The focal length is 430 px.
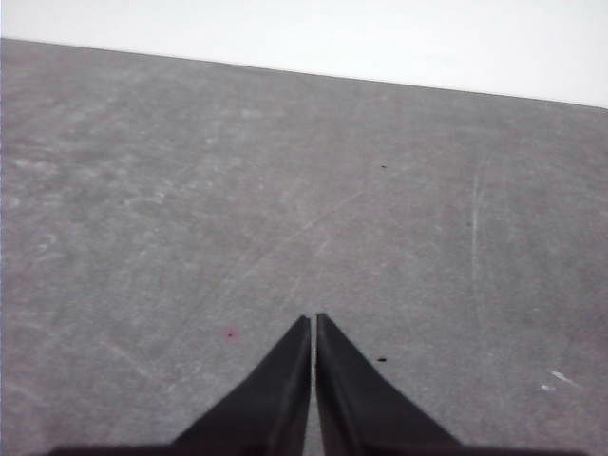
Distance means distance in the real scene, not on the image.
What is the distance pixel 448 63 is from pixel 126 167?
0.496 metres

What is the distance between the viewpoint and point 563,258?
1.119 feet

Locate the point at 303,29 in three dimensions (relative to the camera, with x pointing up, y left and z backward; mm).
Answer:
(299, 13, -654)

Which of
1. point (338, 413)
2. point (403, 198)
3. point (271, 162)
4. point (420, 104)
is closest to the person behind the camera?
point (338, 413)

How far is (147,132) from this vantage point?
46.6cm

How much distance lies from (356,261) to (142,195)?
0.192 meters

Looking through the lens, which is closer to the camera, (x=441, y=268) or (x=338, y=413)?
(x=338, y=413)

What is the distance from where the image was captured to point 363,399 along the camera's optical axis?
0.259 feet

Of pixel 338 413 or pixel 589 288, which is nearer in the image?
pixel 338 413

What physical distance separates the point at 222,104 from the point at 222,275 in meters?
0.320

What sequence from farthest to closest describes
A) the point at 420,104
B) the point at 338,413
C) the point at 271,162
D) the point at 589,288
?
the point at 420,104, the point at 271,162, the point at 589,288, the point at 338,413

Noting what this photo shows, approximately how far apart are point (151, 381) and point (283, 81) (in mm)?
514

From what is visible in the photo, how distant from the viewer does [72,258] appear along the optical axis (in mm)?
297

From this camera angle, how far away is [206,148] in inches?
17.61

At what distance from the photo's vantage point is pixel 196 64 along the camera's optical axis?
674mm

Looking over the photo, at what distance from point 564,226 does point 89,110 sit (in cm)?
51.1

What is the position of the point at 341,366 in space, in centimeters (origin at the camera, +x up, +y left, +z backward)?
(-3.0, -0.6, -9.2)

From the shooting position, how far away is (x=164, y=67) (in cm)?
64.9

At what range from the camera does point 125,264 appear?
297mm

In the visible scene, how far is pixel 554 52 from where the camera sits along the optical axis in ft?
2.070

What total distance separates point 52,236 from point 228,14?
1.566 feet

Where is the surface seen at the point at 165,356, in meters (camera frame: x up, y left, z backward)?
(-0.072, 0.081, -0.240)

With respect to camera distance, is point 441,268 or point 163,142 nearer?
point 441,268
